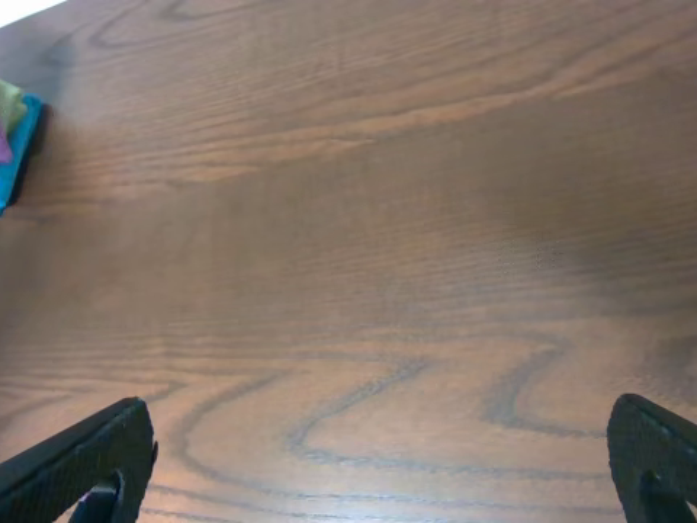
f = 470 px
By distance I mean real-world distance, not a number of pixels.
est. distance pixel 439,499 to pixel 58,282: 39.9 cm
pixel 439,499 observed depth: 27.5 cm
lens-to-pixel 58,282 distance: 46.4 cm
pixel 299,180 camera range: 39.3 cm
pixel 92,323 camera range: 42.8 cm
